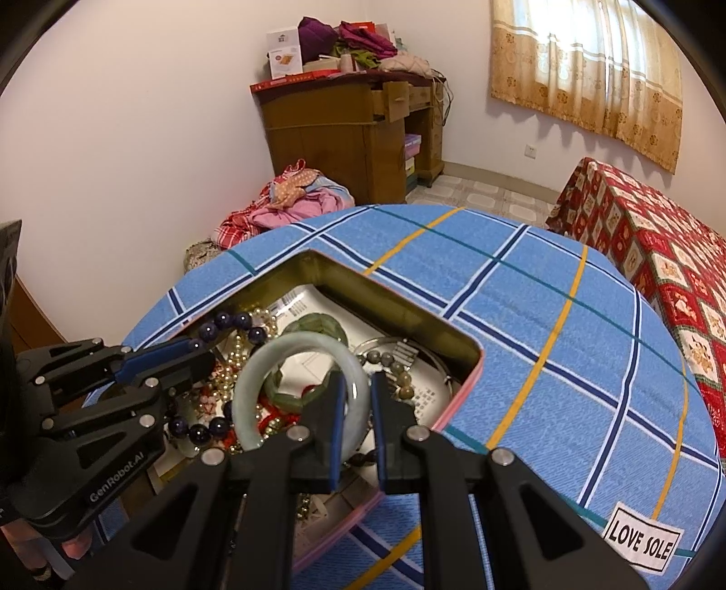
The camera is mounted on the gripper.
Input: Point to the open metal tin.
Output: (394, 309)
